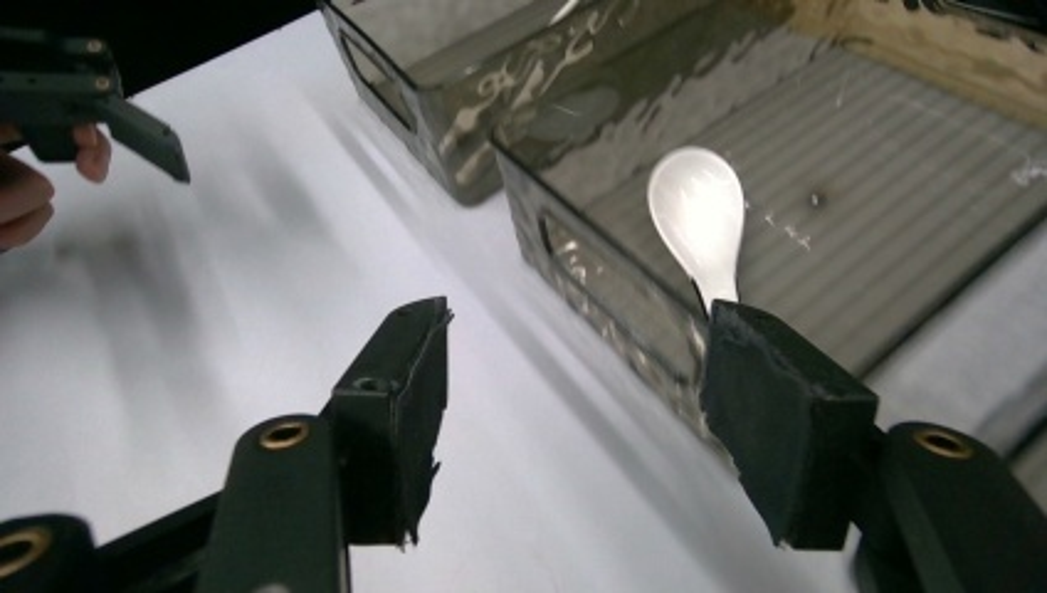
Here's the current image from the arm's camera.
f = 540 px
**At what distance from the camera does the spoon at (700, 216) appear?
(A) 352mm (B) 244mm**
(B) 244mm

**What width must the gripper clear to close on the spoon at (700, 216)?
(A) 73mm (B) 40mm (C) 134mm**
(B) 40mm

